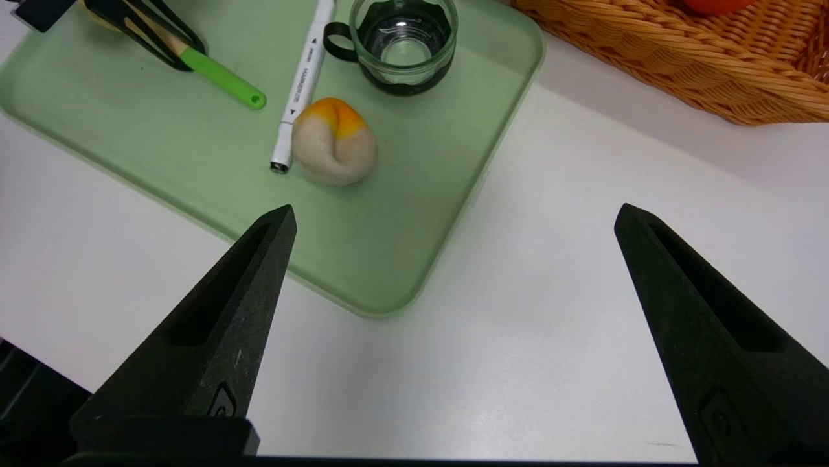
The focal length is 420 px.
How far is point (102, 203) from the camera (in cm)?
32.6
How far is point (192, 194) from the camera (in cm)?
32.5
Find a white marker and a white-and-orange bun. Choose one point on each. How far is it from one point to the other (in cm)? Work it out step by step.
White marker: at (312, 50), depth ~ 33.2 cm
White-and-orange bun: at (332, 141), depth ~ 28.9 cm
Difference in the image plane ~ 8.6 cm
Depth difference = 33.2 - 28.9 = 4.3 cm
Straight-line distance = sqrt(difference in the image plane**2 + depth difference**2) = sqrt(8.6**2 + 4.3**2) = 9.6 cm
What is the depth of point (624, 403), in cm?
29.5
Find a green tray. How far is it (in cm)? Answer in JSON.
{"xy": [139, 115], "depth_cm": 33.7}
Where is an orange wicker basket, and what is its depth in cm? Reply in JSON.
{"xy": [738, 62], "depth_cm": 24.4}
